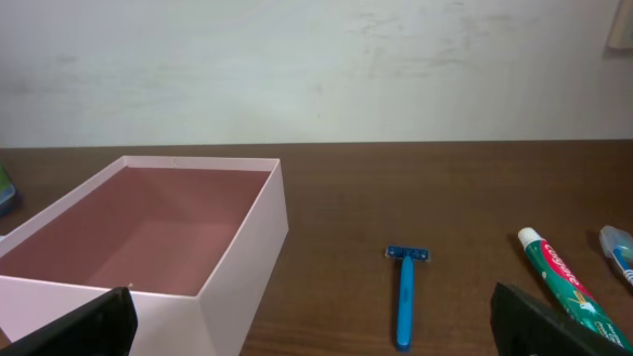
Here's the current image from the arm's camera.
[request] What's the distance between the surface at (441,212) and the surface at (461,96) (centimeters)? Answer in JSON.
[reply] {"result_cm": 23.5}
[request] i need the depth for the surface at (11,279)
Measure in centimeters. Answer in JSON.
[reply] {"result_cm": 24.6}
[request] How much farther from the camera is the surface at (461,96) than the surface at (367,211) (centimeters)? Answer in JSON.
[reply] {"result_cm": 12.9}
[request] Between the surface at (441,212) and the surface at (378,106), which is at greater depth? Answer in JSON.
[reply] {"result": "surface at (378,106)"}
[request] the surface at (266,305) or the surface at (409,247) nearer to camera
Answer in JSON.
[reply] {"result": "surface at (266,305)"}
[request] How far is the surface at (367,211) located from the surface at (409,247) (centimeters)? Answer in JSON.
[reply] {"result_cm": 7.7}
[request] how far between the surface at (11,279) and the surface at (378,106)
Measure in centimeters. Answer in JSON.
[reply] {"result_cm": 51.2}
